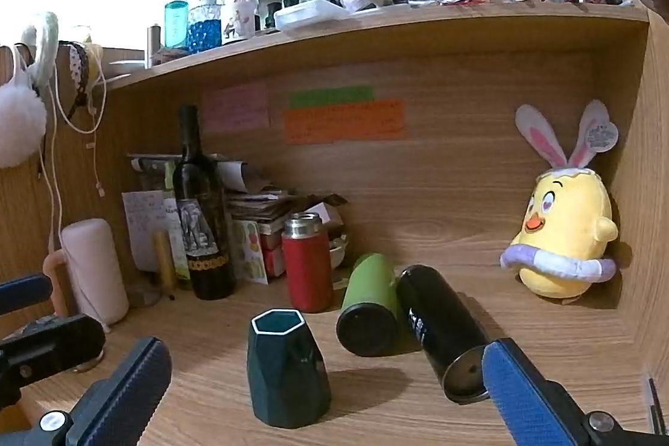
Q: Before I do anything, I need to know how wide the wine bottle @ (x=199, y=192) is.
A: 6.9 cm
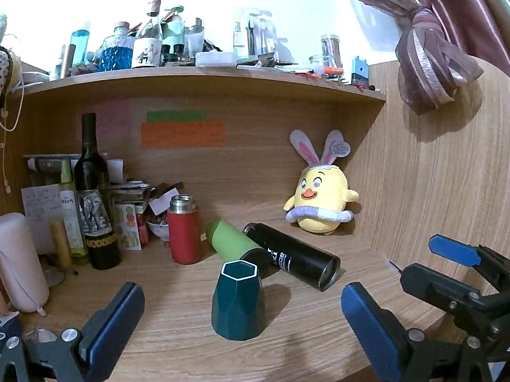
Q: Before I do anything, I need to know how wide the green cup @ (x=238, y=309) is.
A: 6.2 cm
